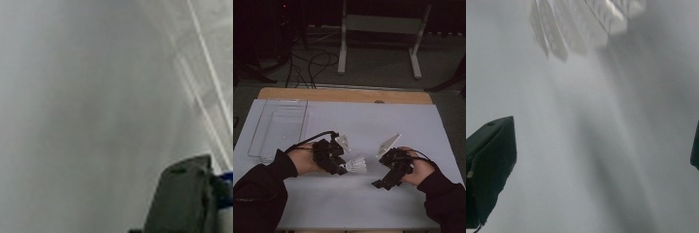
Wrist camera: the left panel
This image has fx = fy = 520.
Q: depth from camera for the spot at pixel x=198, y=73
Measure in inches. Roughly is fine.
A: It's roughly 4 inches from the lens.
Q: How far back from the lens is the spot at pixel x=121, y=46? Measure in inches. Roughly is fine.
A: Somewhere near 8 inches.
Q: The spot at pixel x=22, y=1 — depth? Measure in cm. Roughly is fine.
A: Around 22 centimeters.
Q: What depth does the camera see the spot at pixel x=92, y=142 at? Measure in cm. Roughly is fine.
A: 20 centimeters or so.
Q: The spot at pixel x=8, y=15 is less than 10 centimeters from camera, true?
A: No.
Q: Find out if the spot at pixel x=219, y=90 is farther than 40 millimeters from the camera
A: Yes.
